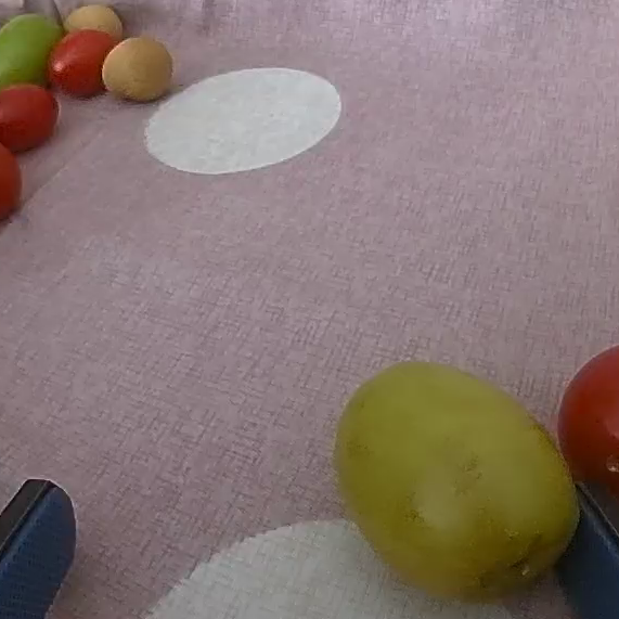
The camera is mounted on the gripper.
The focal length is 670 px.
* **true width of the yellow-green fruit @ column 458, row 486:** 0.034 meters
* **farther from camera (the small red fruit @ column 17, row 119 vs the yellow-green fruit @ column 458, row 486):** the small red fruit
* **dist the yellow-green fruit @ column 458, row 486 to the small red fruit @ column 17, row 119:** 0.200 meters
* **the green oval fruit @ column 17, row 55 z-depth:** 0.242 meters
